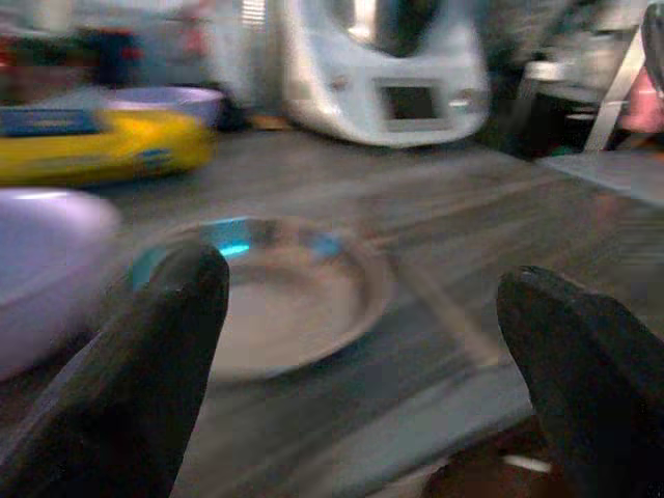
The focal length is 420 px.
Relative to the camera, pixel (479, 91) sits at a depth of 24.9 in.
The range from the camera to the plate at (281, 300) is 10.4 in.
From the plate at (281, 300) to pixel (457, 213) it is 8.9 in.
